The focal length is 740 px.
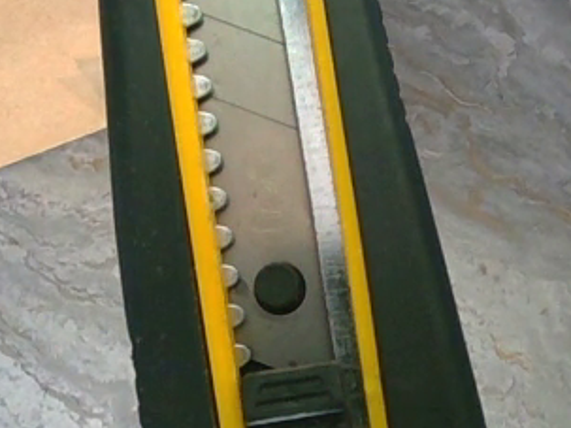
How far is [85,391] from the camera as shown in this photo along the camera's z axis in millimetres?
238

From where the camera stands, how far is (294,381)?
7.4 cm

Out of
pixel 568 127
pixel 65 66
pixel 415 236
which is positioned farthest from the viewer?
pixel 568 127

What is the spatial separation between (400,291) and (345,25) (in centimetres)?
2.8

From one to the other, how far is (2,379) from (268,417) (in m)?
0.19

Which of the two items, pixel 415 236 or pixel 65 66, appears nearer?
pixel 415 236

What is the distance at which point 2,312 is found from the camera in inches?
9.66

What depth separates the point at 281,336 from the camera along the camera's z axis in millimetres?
77

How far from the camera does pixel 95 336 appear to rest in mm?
242

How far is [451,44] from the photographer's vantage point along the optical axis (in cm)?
26.0

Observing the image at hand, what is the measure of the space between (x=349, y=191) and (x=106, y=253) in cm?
18.6

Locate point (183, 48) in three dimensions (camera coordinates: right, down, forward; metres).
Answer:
(-0.011, -0.017, 0.079)

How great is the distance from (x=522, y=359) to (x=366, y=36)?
183 mm

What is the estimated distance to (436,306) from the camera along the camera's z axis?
7.2 centimetres

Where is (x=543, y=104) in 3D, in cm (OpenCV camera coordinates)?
(9.0, -3.8, 25.3)

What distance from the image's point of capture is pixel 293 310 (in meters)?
0.08

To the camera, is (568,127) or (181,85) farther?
(568,127)

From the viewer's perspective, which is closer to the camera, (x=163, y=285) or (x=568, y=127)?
(x=163, y=285)

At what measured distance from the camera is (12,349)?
9.55 inches

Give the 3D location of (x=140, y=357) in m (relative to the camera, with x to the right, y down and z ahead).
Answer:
(-0.014, 0.014, 0.074)

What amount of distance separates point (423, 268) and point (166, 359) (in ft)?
0.09

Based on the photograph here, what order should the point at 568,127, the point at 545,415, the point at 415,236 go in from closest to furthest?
1. the point at 415,236
2. the point at 545,415
3. the point at 568,127
